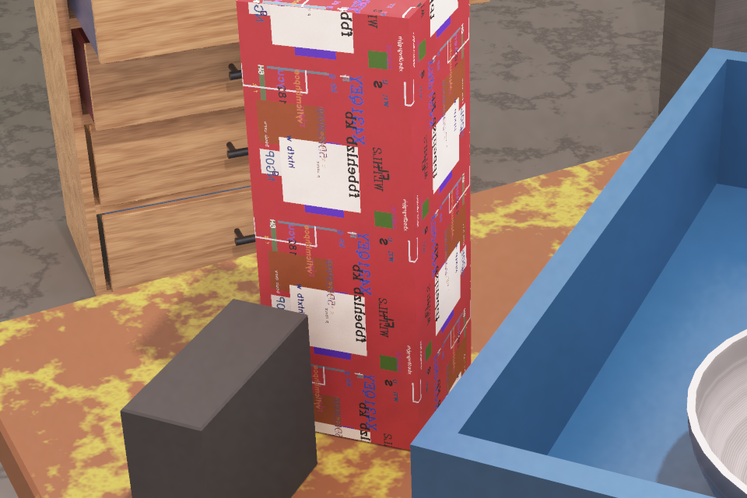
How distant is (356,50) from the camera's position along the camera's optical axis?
1.844 ft

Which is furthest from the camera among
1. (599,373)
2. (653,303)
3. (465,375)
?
(653,303)

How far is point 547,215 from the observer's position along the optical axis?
0.819 metres

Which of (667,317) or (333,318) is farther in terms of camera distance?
(667,317)

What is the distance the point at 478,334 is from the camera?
0.719 metres

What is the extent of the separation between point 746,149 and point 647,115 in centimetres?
177.7

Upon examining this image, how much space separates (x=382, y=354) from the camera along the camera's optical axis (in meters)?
0.623

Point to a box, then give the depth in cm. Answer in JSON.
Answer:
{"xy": [227, 412], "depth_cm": 55.2}

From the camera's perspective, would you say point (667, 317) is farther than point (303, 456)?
Yes

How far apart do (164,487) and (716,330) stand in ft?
0.923

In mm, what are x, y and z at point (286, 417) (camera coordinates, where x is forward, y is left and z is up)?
(600, 34, -65)

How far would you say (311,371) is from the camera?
2.102ft

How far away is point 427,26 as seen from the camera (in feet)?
1.868

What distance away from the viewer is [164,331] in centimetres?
73.1

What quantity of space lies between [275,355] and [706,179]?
0.321 m

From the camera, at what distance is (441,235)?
62.5 centimetres

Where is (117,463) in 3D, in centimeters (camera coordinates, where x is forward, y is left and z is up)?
(64.2, 10.6, -8.9)

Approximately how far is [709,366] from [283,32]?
0.677ft
